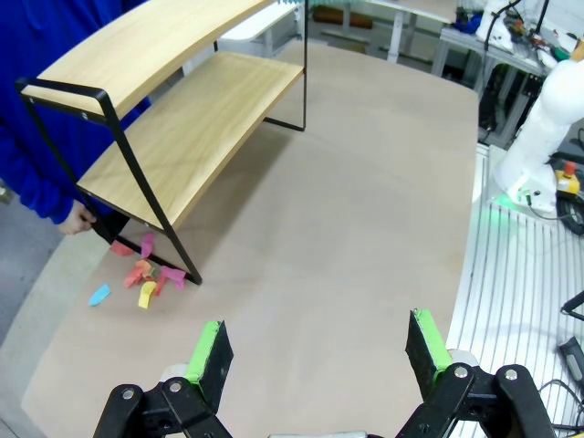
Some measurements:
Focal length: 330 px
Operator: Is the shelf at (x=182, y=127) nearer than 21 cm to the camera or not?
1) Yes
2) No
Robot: 2
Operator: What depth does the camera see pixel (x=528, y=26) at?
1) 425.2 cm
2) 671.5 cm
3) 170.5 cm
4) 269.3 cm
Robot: 3
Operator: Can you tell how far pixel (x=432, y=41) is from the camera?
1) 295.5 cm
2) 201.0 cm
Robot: 1
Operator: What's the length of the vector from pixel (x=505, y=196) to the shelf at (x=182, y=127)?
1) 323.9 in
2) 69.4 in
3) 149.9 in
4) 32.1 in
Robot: 4
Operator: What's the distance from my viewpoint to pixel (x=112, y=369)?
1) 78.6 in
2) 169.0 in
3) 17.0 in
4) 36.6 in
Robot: 3
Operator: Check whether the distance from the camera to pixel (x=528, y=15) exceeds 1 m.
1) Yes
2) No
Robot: 1
